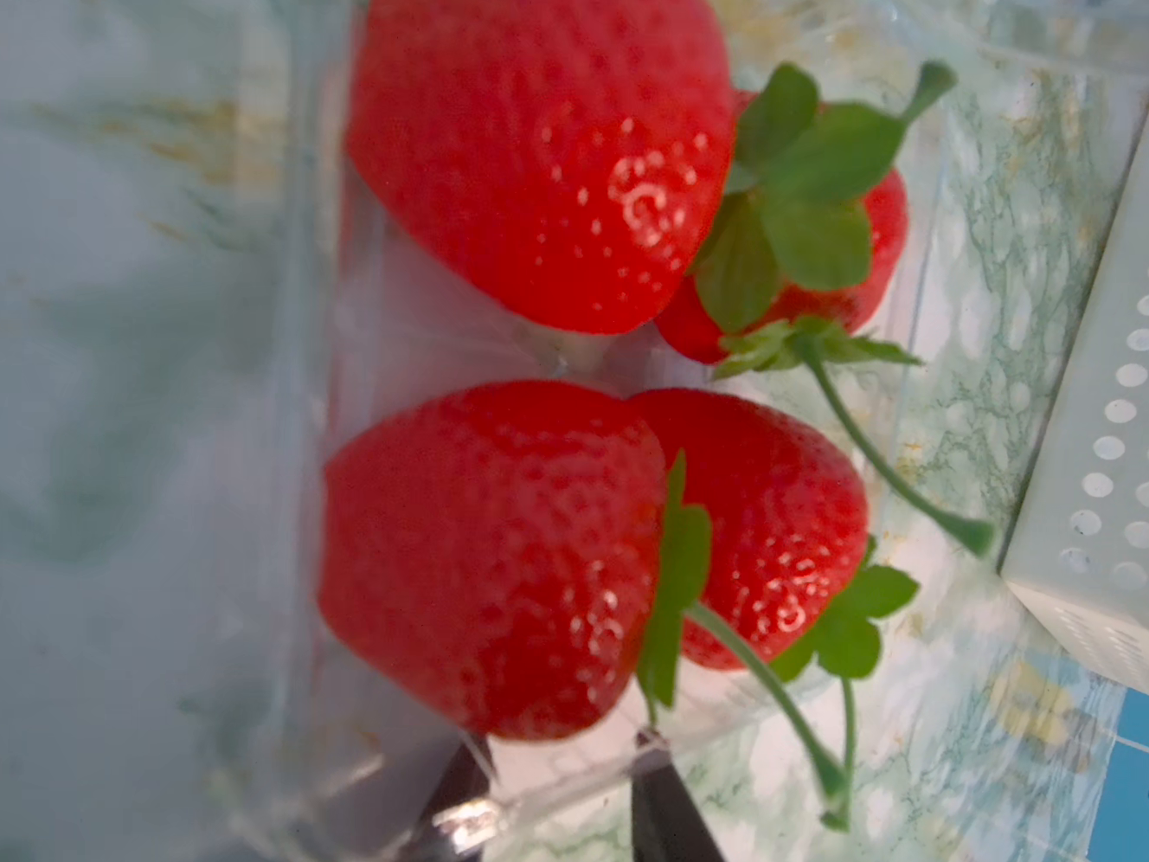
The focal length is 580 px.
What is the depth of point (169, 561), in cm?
6.7
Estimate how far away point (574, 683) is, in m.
0.07
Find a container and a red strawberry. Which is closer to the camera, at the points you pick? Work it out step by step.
Container: pixel (332, 752), depth ≈ 8.3 cm
Red strawberry: pixel (540, 128), depth ≈ 6.1 cm
Comparison: 6.1 < 8.3
Answer: red strawberry
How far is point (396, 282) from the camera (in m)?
0.08
